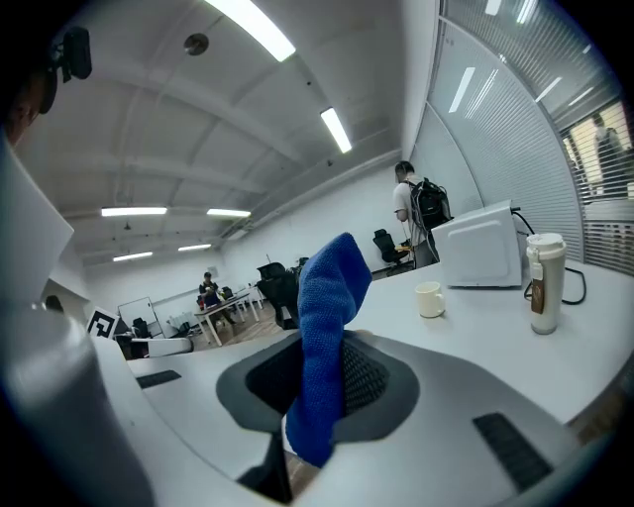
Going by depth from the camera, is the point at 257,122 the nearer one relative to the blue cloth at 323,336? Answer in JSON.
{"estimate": false}

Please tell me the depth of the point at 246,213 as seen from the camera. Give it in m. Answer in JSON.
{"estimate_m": 3.67}

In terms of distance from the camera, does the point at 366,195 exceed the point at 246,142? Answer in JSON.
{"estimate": true}

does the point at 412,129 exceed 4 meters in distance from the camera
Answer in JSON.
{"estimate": false}

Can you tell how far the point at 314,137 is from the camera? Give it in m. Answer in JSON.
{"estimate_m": 2.90}

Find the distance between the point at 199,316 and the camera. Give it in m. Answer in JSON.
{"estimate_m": 2.53}

